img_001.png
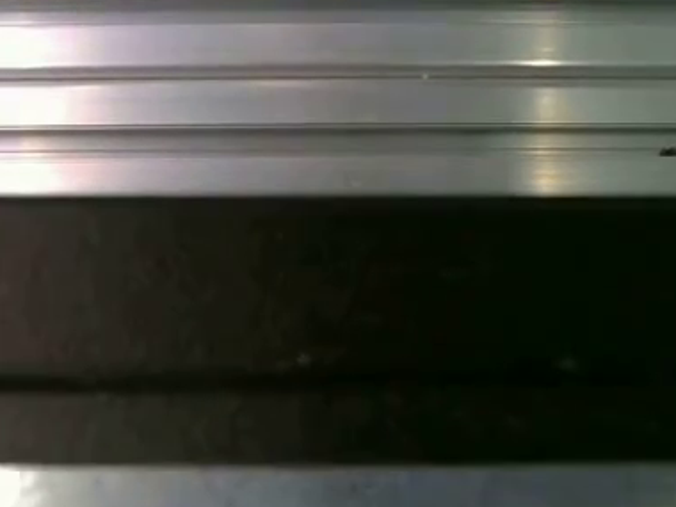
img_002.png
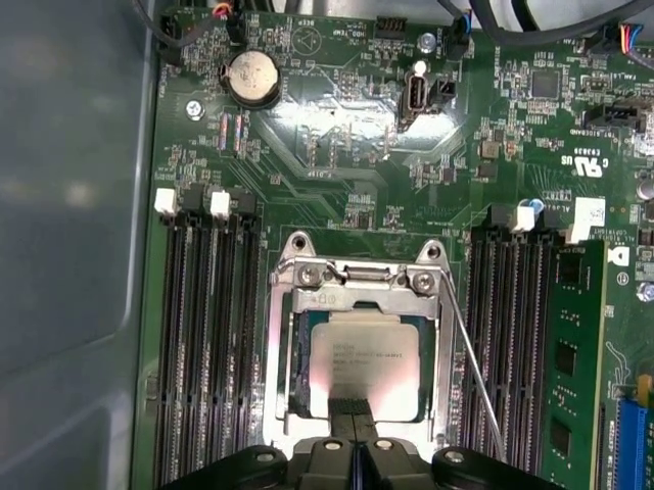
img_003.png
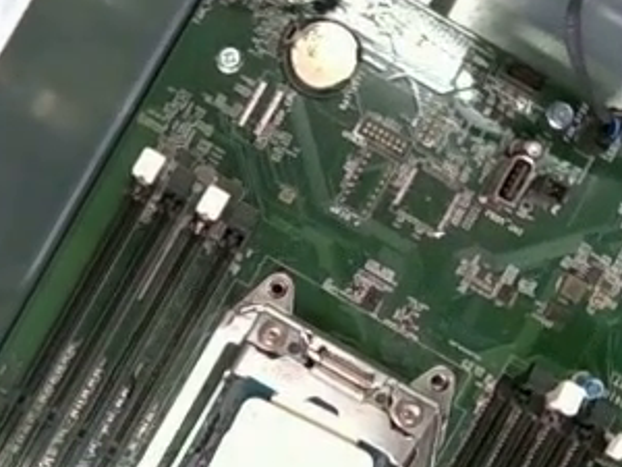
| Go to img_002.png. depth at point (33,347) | 0.11 m |
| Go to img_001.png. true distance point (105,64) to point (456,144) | 0.11 m |
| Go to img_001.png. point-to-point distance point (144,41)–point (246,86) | 0.03 m |
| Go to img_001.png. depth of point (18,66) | 0.20 m |
